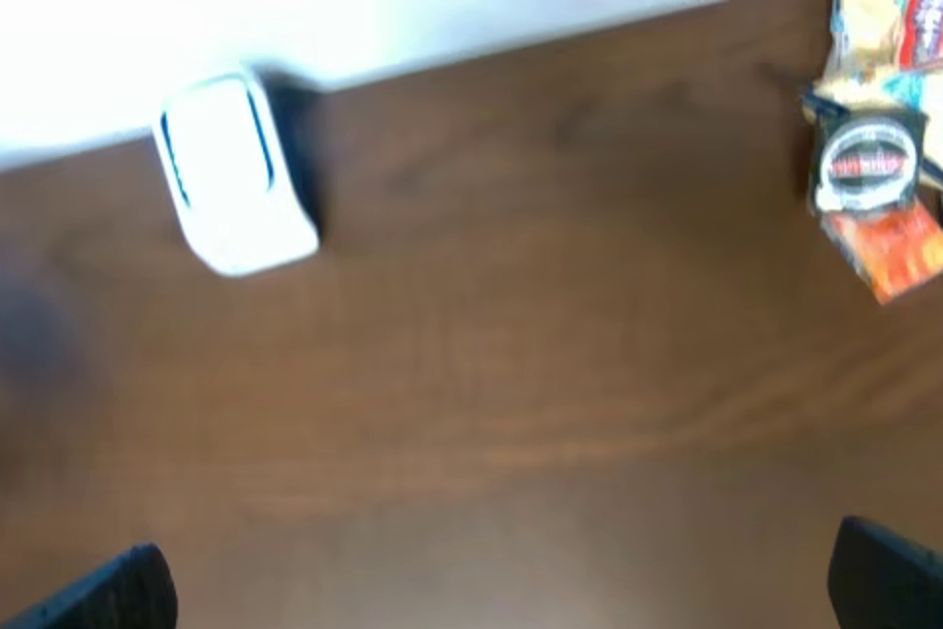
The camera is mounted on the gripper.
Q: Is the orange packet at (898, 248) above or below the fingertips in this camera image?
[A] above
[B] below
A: A
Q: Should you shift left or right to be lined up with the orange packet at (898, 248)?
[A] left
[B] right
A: B
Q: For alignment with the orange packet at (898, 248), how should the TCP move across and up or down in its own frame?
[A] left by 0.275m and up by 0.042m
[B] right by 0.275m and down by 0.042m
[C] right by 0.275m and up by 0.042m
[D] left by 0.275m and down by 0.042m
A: B
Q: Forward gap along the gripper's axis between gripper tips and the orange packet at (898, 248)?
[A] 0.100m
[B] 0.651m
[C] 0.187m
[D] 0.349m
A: D
